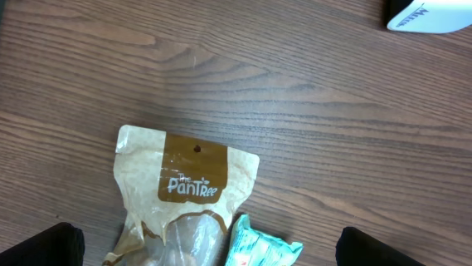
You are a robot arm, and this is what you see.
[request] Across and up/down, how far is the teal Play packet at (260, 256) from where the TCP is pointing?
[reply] Adjust 2.2 inches to the right and 6.1 inches down.
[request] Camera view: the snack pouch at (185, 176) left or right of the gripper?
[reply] Left!
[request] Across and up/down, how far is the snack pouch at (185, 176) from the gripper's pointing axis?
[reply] In the gripper frame, pointing the fingers straight at the snack pouch at (185, 176) calls for a shift of 0.8 inches to the left and 2.6 inches down.
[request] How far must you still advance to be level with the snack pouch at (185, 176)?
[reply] I'd say 5.6 inches.
